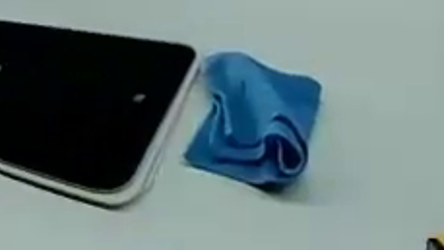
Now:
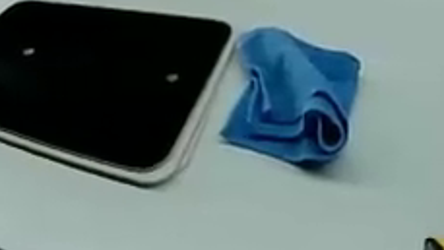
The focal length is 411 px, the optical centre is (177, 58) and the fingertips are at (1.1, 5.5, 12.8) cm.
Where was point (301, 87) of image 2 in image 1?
[262, 111]
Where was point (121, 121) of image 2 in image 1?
[86, 141]
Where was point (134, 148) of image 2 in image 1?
[99, 169]
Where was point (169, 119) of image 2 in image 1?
[134, 140]
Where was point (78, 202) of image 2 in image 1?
[44, 223]
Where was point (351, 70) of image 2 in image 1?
[312, 94]
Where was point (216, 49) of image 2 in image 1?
[180, 72]
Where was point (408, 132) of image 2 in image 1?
[369, 154]
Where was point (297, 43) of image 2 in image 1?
[259, 68]
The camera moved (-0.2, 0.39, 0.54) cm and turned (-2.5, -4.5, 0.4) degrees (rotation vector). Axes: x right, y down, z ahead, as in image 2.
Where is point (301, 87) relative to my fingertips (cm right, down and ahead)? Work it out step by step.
Match in image 1: (262, 111)
Lens distortion: small
Without the rotation = (262, 111) rotated by (2.5, 4.5, -0.4) degrees = (296, 93)
Shift in y = 93 - 87 = 6 px, too small to triangulate
Depth by eye ≈ 21.9 cm
Right of the camera ≈ 6.8 cm
Down from the camera ≈ 1.6 cm
From the fingertips = (right, down, depth) - fingertips = (6.8, 1.6, 21.9) - (1.1, 5.5, 12.8) = (5.7, -3.9, 9.1) cm
If I closed now, would that point be between the fingertips? no
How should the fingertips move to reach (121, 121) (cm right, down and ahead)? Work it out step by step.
Match in image 1: (86, 141)
Lens distortion: small
Without the rotation = (86, 141) rotated by (2.5, 4.5, -0.4) degrees = (120, 122)
Shift in x = 120 - 121 = -1 px, too small to triangulate
Depth by eye ≈ 24.7 cm
Right of the camera = (x - centre x) * depth / focal length = (121 - 177) * 24.7 / 411 = -3.4 cm
Down from the camera = (y - centre y) * depth / focal length = (121 - 58) * 24.7 / 411 = 3.8 cm
From the fingertips = (right, down, depth) - fingertips = (-3.4, 3.8, 24.7) - (1.1, 5.5, 12.8) = (-4.5, -1.7, 11.9) cm
If I closed now, would that point be between the fingertips? no
